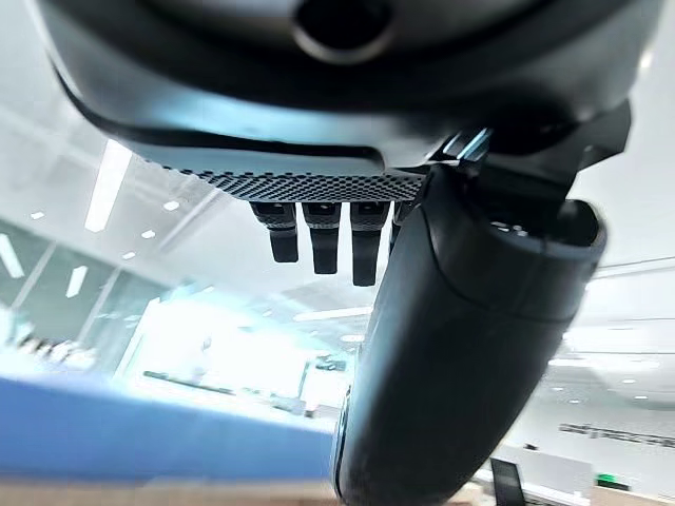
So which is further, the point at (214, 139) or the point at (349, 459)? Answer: the point at (349, 459)
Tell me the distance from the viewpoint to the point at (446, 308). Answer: approximately 6.0 centimetres
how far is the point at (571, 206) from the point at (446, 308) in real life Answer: approximately 2.9 centimetres
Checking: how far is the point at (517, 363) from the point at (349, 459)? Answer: approximately 5.0 centimetres
